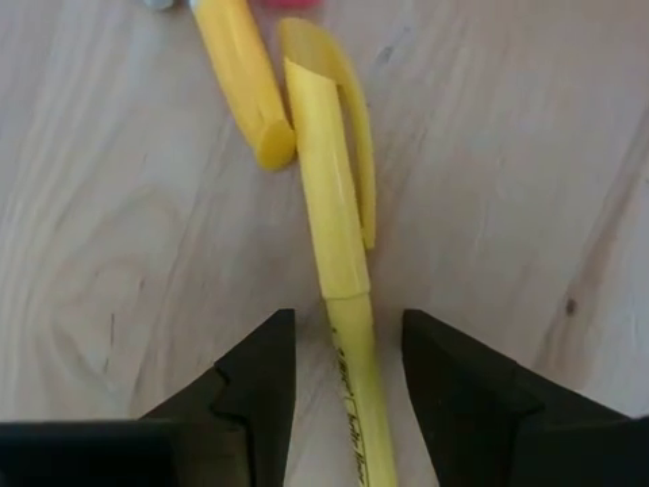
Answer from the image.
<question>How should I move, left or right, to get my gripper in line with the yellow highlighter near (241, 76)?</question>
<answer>Left, I think.</answer>
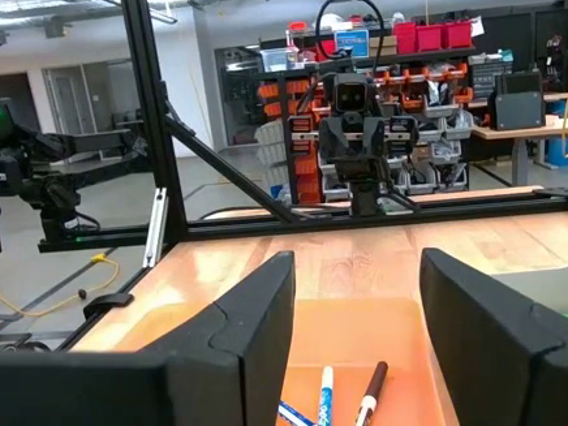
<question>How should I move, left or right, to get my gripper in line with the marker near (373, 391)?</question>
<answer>Right, I think.</answer>
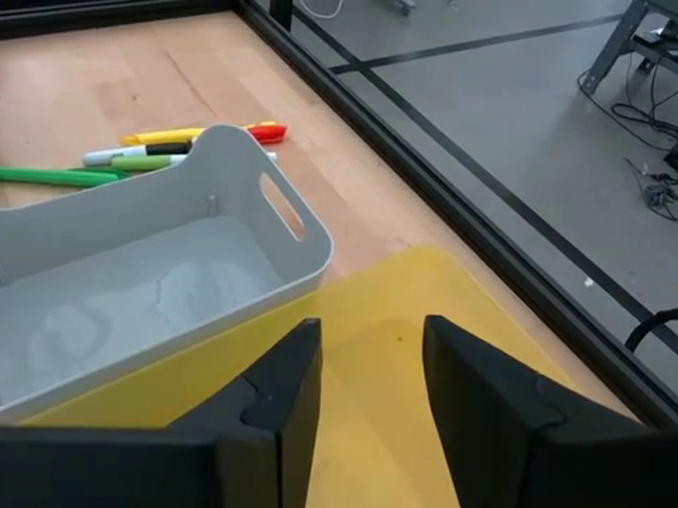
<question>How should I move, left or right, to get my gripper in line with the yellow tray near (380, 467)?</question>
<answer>Right, I think.</answer>
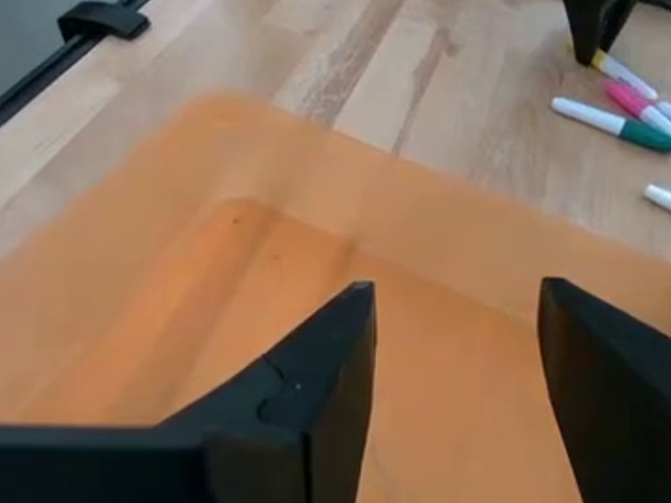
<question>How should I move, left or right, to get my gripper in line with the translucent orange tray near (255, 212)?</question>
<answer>Left, I think.</answer>
